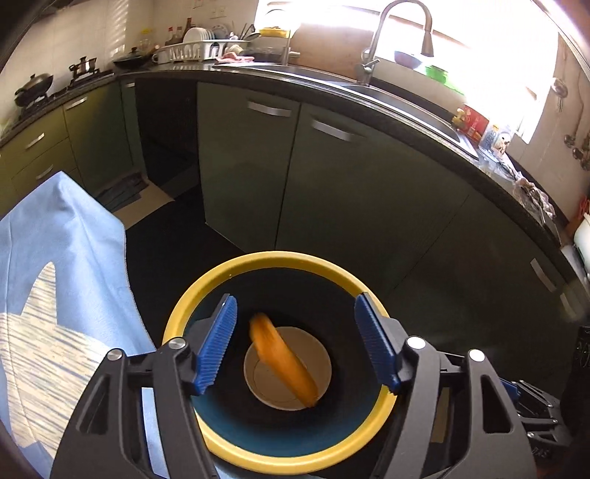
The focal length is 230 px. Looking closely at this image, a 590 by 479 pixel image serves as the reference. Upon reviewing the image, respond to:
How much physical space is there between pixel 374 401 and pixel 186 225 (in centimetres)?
113.2

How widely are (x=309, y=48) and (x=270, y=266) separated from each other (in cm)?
99.9

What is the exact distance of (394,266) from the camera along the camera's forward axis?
1.831ft

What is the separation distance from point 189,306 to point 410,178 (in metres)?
0.441

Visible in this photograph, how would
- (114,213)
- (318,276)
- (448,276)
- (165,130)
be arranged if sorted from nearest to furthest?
1. (318,276)
2. (448,276)
3. (165,130)
4. (114,213)

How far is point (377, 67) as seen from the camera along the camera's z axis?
2.236 feet

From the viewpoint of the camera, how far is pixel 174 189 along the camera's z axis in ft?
3.434

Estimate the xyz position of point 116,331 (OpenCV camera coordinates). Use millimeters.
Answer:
(-153, 77, 141)

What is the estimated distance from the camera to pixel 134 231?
3.321 feet

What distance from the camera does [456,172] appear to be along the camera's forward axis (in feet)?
1.093

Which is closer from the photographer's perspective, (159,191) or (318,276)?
(318,276)

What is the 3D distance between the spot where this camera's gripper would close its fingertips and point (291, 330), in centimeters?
21.0

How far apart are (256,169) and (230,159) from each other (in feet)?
0.375

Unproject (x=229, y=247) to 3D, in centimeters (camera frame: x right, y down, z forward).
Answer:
(-29.4, 2.0, 102.4)

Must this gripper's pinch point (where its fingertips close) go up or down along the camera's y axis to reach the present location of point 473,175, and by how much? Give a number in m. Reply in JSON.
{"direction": "up", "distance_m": 0.161}

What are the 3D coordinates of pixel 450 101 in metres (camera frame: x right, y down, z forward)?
(0.620, -0.556, 0.601)

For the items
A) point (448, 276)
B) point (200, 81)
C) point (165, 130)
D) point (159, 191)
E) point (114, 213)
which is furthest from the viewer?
point (159, 191)

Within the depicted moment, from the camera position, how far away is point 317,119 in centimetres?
44.5

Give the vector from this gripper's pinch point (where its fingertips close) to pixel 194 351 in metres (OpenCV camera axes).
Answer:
(-0.036, 0.006, -0.058)

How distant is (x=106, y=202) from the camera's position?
110.9cm

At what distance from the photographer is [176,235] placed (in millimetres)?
1037

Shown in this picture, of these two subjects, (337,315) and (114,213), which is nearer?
(337,315)

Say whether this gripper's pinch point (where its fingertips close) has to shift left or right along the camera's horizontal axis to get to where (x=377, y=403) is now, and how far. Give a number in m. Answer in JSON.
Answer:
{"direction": "right", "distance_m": 0.083}

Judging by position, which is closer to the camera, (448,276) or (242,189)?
(448,276)

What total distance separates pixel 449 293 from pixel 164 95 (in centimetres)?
119.0

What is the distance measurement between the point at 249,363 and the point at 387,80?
1039 mm

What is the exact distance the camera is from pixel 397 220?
0.479 metres
